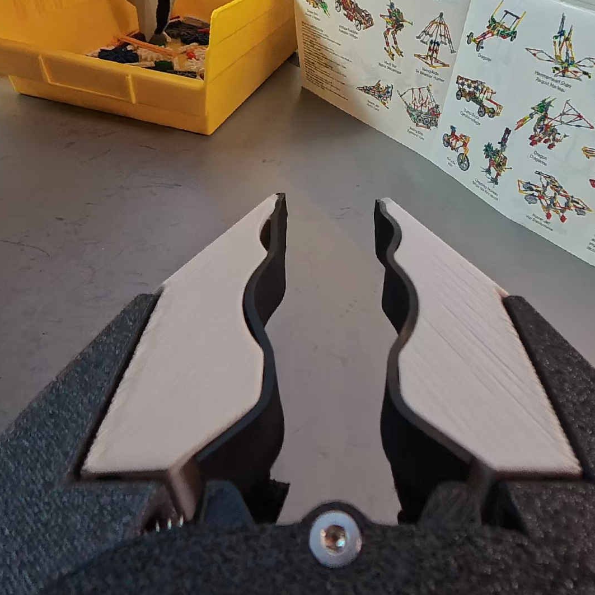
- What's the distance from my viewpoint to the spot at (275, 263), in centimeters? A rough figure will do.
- around 11 centimeters
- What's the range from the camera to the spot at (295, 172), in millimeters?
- around 356 millimeters
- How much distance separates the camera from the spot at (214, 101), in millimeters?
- around 362 millimeters
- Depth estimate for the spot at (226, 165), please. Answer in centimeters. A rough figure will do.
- around 36 centimeters
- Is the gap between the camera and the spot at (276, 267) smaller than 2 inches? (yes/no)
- no
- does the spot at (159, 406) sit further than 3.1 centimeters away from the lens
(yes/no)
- yes
